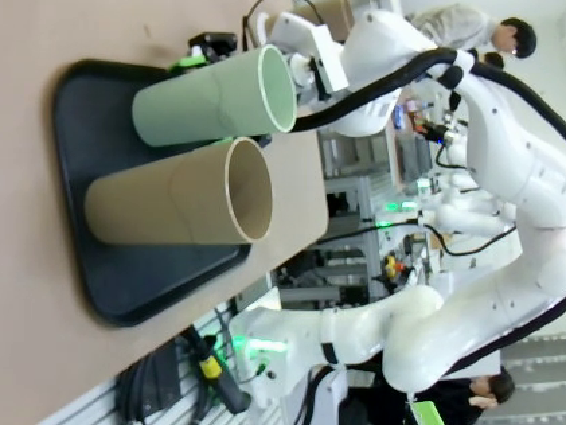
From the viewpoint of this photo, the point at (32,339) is 13.9 inches away.
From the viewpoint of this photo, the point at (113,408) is 24.4 inches away.
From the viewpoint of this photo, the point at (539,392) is 156.6 inches away.
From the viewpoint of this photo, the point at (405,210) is 99.5 inches away.
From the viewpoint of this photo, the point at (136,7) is 20.6 inches away.
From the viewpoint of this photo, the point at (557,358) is 171.8 inches away.
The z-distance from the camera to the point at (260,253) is 29.8 inches.
